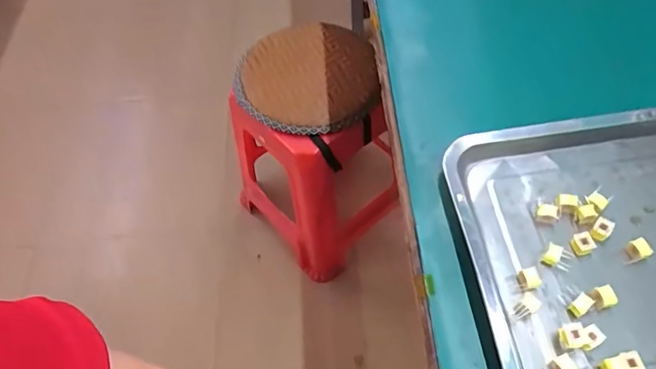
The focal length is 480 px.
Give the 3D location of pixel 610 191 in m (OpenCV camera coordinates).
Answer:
(0.257, 0.006, 0.436)

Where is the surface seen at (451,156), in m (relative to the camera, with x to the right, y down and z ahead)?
(0.115, -0.026, 0.449)

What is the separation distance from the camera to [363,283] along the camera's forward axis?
113.8 centimetres

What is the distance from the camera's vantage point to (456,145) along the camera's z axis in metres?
0.45

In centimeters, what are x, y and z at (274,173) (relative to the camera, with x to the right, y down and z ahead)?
(-14.0, -2.9, 126.0)

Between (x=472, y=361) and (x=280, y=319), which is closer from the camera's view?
(x=472, y=361)

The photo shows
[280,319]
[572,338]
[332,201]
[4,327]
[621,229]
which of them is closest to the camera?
[4,327]

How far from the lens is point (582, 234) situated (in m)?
0.41

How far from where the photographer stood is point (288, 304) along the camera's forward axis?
1.24 meters

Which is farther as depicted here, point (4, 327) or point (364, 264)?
point (364, 264)

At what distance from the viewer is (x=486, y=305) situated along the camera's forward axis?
366 millimetres

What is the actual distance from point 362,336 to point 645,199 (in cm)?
78.2

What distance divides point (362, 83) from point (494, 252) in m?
0.59

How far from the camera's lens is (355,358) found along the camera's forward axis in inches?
43.51

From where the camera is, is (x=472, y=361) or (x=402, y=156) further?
(x=402, y=156)

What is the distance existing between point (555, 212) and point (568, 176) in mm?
46

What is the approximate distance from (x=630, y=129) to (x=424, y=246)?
23.4 centimetres

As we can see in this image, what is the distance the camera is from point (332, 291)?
116.5 cm

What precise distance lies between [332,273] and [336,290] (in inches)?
1.65

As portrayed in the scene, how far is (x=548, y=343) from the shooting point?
0.37 metres

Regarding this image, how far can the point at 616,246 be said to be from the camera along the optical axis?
0.41 meters

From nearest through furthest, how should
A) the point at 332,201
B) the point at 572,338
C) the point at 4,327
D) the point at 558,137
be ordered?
the point at 4,327 < the point at 572,338 < the point at 558,137 < the point at 332,201

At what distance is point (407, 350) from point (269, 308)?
403 mm
